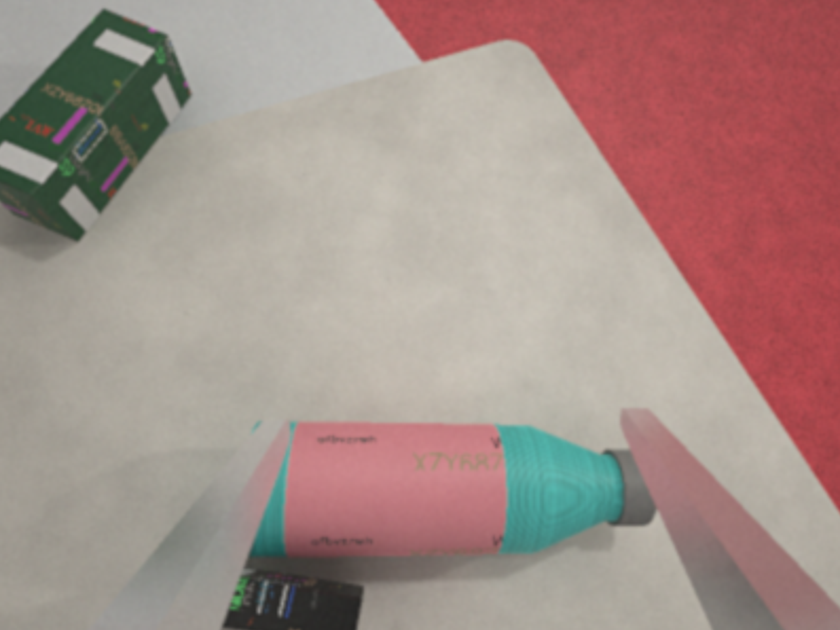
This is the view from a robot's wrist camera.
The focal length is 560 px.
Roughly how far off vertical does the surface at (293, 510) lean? 68°
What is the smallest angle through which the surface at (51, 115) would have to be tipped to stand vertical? 90°
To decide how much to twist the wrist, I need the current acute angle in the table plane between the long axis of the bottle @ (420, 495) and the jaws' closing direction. 1°
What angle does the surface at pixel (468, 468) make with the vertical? 78°
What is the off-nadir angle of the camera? 21°
